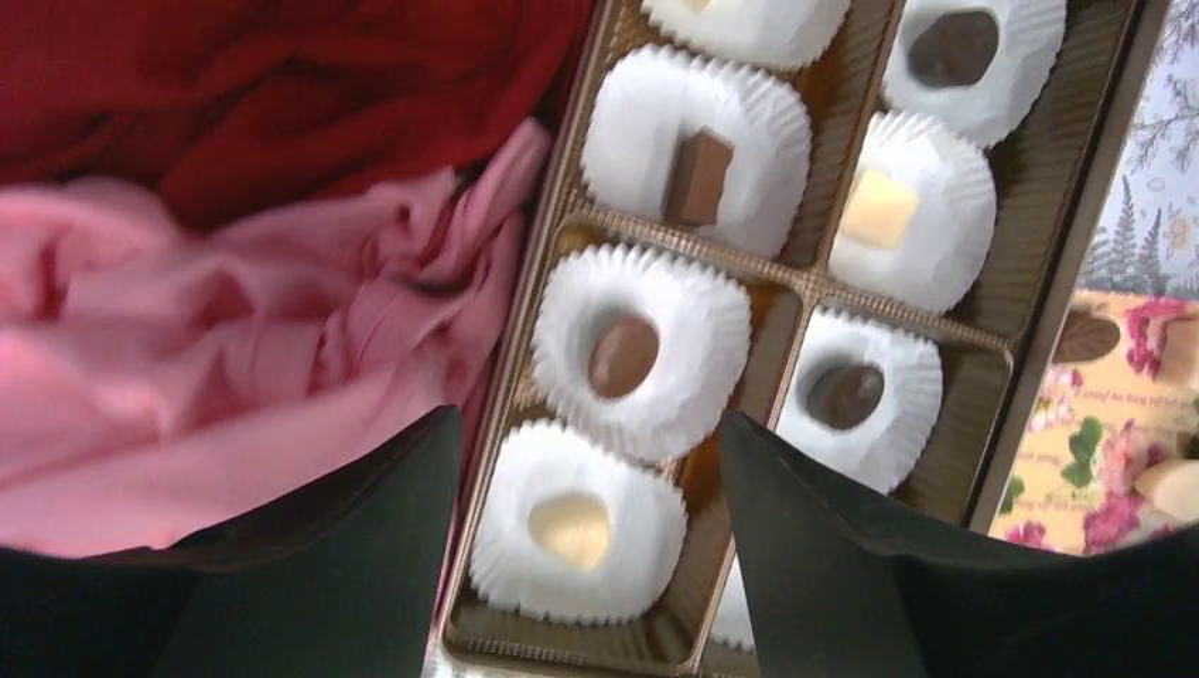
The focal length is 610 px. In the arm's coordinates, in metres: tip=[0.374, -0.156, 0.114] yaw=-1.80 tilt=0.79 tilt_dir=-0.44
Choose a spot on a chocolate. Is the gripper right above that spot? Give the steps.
Chocolate: pixel (950, 55)
Where the gripper would land: (548, 371)
Error right in the picture ≈ 0.166 m
Error up in the picture ≈ 0.128 m
Picture right, in the arm's axes = (cos(yaw), sin(yaw)) = (cos(-1.80), sin(-1.80)) = (-0.227, -0.974)
Picture up, in the arm's axes = (-sin(yaw), cos(yaw)) = (0.974, -0.227)
Move = error right × picture right + error up × picture up = 0.166 × (-0.227, -0.974) + 0.128 × (0.974, -0.227) = (0.087, -0.191) m
New position = tip + move = (0.374, -0.156) + (0.087, -0.191) = (0.461, -0.347) m
Distance to move = √(0.087² + (-0.191)²) = 0.210 m
Lined up (within 0.02 m)? 0.210 ≥ 0.02, so no
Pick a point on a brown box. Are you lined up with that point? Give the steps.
Brown box: pixel (1051, 165)
Where the gripper would land: (548, 371)
Error right in the picture ≈ 0.201 m
Error up in the picture ≈ 0.082 m
Picture right, in the arm's axes = (cos(yaw), sin(yaw)) = (cos(-1.80), sin(-1.80)) = (-0.227, -0.974)
Picture up, in the arm's axes = (-sin(yaw), cos(yaw)) = (0.974, -0.227)
Move = error right × picture right + error up × picture up = 0.201 × (-0.227, -0.974) + 0.082 × (0.974, -0.227) = (0.034, -0.214) m
New position = tip + move = (0.374, -0.156) + (0.034, -0.214) = (0.408, -0.370) m
Distance to move = √(0.034² + (-0.214)²) = 0.217 m
Lined up (within 0.02 m)? 0.217 ≥ 0.02, so no
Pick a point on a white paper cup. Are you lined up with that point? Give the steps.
White paper cup: pixel (552, 466)
Where the gripper would land: (548, 371)
Error right in the picture ≈ 0.003 m
Error up in the picture ≈ -0.042 m
Picture right, in the arm's axes = (cos(yaw), sin(yaw)) = (cos(-1.80), sin(-1.80)) = (-0.227, -0.974)
Picture up, in the arm's axes = (-sin(yaw), cos(yaw)) = (0.974, -0.227)
Move = error right × picture right + error up × picture up = 0.003 × (-0.227, -0.974) + (-0.042) × (0.974, -0.227) = (-0.042, 0.007) m
New position = tip + move = (0.374, -0.156) + (-0.042, 0.007) = (0.332, -0.149) m
Distance to move = √((-0.042)² + 0.007²) = 0.043 m
Lined up (within 0.02 m)? 0.043 ≥ 0.02, so no
